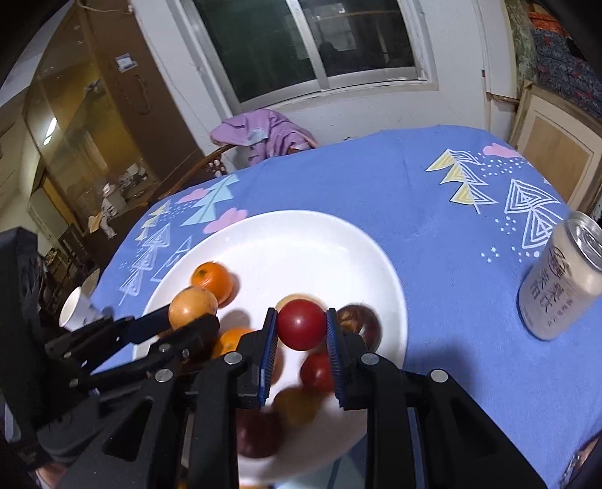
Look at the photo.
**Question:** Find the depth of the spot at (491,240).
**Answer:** ~7.1 inches.

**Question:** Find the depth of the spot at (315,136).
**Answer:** ~44.5 inches.

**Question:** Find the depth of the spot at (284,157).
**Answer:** ~16.3 inches.

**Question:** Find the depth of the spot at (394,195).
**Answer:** ~10.4 inches.

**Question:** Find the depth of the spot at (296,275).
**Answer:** ~8.7 inches.

